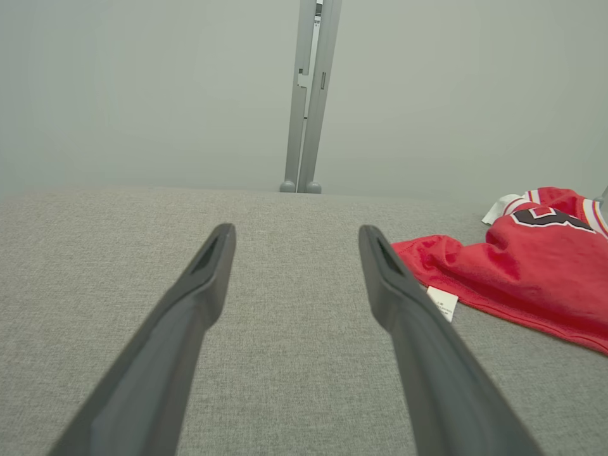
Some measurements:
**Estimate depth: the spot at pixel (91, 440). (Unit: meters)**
0.048m.

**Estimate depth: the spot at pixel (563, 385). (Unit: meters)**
0.235m.

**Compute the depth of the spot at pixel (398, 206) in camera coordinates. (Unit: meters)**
0.459m.

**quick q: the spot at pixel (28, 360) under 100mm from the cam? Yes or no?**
No.

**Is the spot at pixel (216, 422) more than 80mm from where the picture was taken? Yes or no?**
Yes.

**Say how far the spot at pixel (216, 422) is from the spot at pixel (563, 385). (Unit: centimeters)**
25.2cm.

